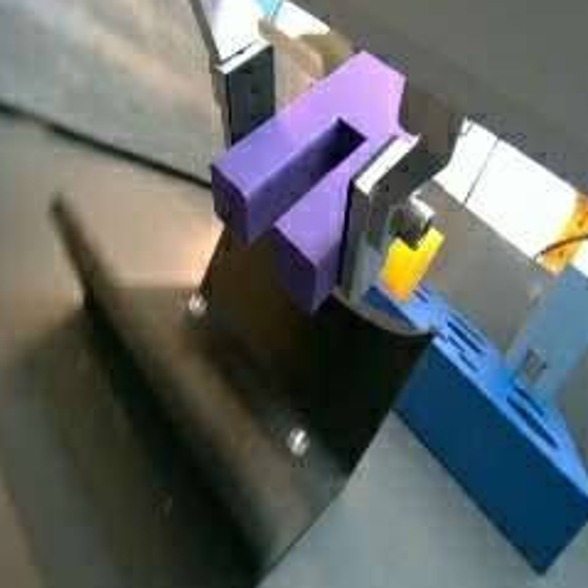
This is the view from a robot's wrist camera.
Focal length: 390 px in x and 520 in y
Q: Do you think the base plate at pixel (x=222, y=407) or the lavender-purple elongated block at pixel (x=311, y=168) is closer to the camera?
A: I'd say the lavender-purple elongated block.
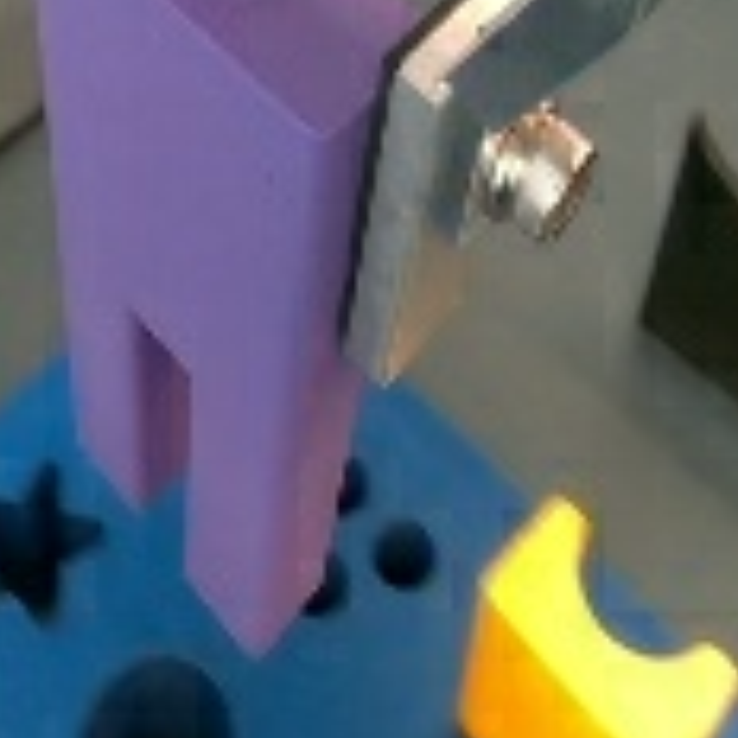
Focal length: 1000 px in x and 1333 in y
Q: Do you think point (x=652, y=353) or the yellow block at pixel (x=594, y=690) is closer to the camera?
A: I'd say the yellow block at pixel (x=594, y=690).
